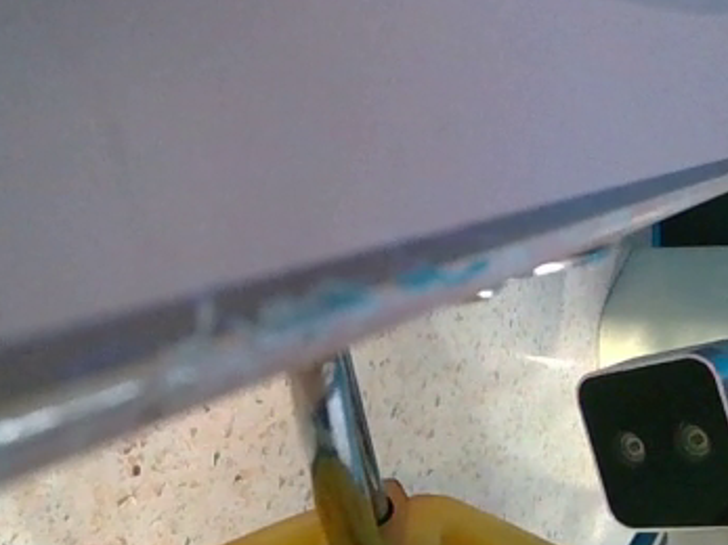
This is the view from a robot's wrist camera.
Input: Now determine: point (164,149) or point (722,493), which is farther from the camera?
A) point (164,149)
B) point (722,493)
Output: B) point (722,493)
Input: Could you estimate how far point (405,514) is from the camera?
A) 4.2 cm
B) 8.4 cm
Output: B) 8.4 cm
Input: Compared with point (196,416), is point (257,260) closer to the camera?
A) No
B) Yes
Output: B) Yes
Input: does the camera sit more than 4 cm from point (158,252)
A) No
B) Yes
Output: B) Yes
